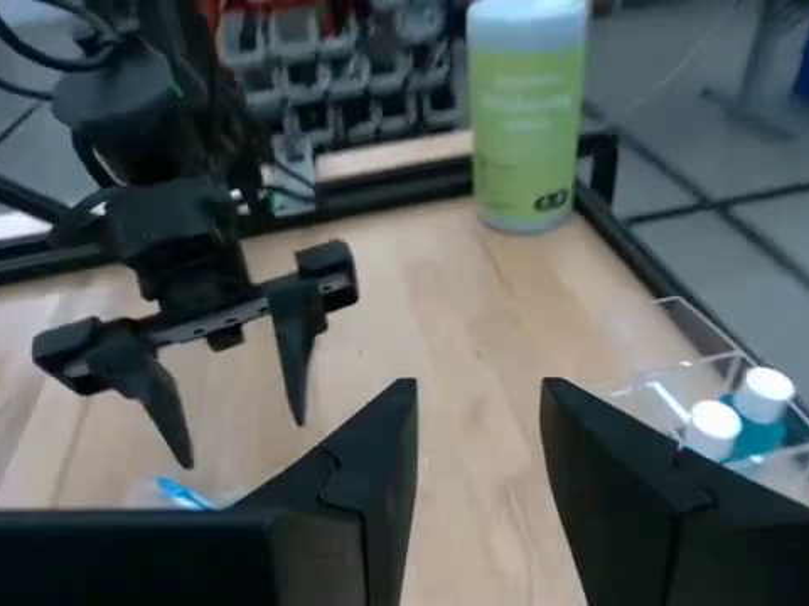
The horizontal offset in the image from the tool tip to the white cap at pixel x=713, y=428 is 14 cm to the right.
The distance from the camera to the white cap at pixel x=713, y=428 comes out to 28 cm.
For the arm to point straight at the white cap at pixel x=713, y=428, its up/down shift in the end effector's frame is 10 cm down.
